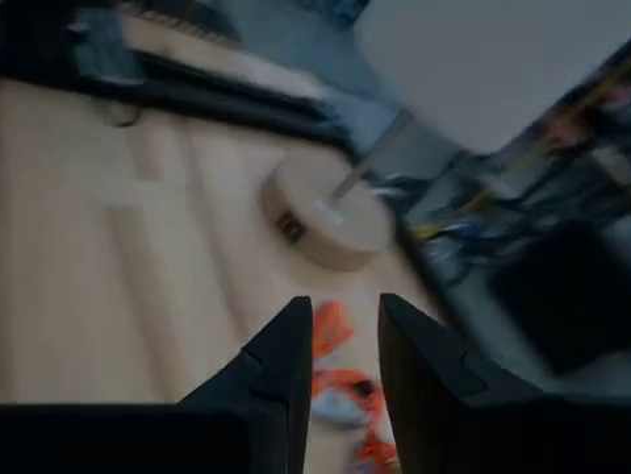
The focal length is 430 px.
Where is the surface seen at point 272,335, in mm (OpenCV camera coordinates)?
(-8, 19, 80)

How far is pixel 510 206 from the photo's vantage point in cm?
286.6

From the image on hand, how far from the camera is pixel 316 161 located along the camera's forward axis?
465mm

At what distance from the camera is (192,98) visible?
437 millimetres

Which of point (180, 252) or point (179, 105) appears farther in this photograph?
point (179, 105)

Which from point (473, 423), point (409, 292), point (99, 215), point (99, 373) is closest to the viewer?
point (473, 423)

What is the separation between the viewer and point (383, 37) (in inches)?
12.02

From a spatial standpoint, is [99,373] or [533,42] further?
[533,42]

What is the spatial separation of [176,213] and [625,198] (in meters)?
2.72

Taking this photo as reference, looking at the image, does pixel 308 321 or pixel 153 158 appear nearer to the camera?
pixel 308 321

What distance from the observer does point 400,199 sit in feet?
1.76

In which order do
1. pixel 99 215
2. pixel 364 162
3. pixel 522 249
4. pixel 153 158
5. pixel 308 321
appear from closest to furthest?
1. pixel 308 321
2. pixel 99 215
3. pixel 153 158
4. pixel 364 162
5. pixel 522 249

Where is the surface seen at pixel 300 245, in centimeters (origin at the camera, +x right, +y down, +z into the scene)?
(-1.5, 0.8, 39.5)

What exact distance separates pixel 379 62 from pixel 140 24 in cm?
35.4

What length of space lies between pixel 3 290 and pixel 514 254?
8.262 ft

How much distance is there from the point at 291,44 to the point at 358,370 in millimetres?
3204

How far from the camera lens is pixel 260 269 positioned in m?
0.36

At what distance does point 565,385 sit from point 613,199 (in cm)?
105.4

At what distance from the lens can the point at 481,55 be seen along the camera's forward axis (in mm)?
280

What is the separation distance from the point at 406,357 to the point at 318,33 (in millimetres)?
3969

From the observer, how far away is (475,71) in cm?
28.5

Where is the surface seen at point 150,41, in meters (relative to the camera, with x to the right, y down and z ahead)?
(-0.196, -0.231, 0.494)

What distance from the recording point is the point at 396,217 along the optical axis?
0.52m
